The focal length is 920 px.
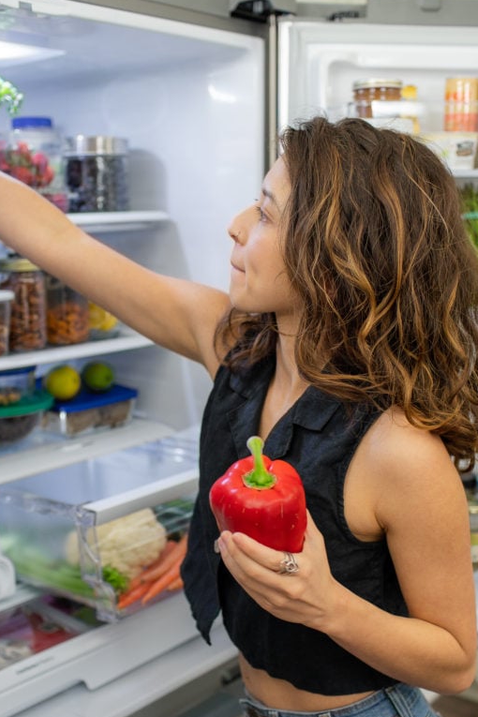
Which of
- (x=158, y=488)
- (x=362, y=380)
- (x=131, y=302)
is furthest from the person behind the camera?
(x=158, y=488)

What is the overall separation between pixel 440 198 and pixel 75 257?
49 centimetres

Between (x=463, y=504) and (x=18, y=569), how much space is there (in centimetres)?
89

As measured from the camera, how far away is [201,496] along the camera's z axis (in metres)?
1.21

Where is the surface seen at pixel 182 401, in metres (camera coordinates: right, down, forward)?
(-0.11, 0.08, 1.80)

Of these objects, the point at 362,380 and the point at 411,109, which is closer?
the point at 362,380

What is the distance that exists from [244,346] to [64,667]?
2.00ft

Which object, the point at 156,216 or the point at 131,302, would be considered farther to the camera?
the point at 156,216

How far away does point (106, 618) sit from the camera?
145 centimetres

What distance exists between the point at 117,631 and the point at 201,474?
0.45m

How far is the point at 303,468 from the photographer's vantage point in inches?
40.7

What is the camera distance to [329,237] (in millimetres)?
996

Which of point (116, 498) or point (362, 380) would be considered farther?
point (116, 498)

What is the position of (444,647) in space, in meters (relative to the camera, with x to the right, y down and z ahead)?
(0.22, 0.31, 0.98)

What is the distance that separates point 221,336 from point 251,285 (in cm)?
20

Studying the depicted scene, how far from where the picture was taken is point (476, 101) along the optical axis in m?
1.59

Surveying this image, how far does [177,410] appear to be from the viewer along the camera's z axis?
5.95ft

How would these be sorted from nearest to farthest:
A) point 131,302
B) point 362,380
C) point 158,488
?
point 362,380
point 131,302
point 158,488

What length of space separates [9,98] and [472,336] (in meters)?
0.82

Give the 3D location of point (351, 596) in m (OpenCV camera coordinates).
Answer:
(0.11, 0.24, 0.92)

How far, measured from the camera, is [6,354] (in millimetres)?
1462

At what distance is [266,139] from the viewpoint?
1.54m

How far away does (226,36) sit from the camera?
1.45 meters
